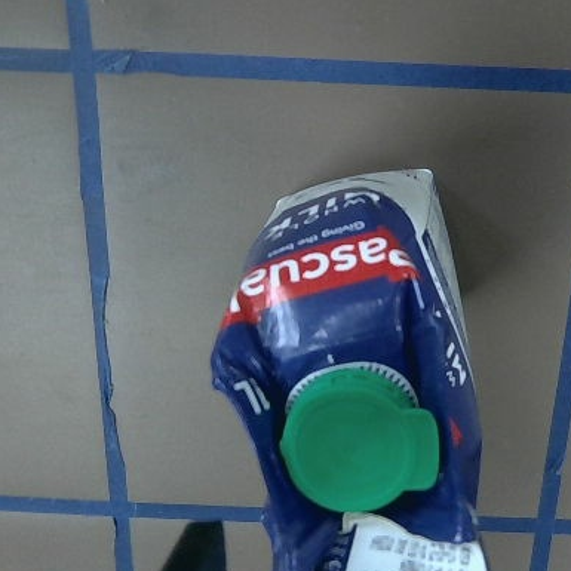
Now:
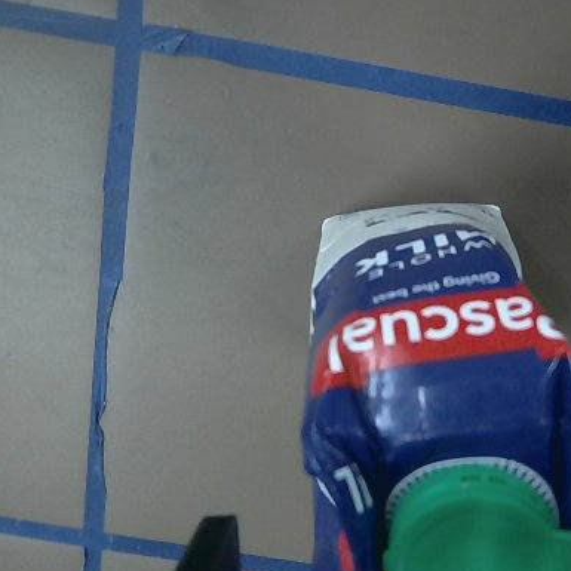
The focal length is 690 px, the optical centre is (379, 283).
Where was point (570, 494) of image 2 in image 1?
[422, 383]
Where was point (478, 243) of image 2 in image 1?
[355, 200]
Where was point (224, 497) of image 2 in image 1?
[227, 458]
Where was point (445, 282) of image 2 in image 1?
[323, 234]
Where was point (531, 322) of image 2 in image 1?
[384, 256]
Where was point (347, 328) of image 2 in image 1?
[245, 279]
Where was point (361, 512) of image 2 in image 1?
[258, 413]
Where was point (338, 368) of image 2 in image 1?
[236, 309]
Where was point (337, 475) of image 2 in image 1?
[236, 387]
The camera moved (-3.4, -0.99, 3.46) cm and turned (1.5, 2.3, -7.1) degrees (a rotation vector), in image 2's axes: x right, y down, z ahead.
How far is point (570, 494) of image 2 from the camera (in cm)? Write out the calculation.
Match in image 1: (422, 383)
Lens distortion: small
Corrected for the turn = (422, 383) rotated by (-1.5, -2.3, 7.1) degrees = (381, 404)
Parallax in x = 381 − 570 = -189 px
Pixels from centre = 381 − 379 = 2 px
Depth = (focal length × move right − pixels from centre × move ahead) ÷ parallax = (690 × (-3.4) − 2 × 3.46) ÷ (-189) = (-2346 − 6.92) ÷ (-189) = -2352.92 ÷ (-189) = 12.4 cm
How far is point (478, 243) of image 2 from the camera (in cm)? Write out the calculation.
Match in image 1: (355, 200)
Lens distortion: small
Corrected for the turn = (355, 200) rotated by (-1.5, -2.3, 7.1) degrees = (337, 214)
Parallax in x = 337 − 478 = -141 px
Pixels from centre = 337 − 379 = -42 px
Depth = (focal length × move right − pixels from centre × move ahead) ÷ parallax = (690 × (-3.4) − (-42) × 3.46) ÷ (-141) = (-2346 − (-145.32)) ÷ (-141) = -2200.68 ÷ (-141) = 15.6 cm
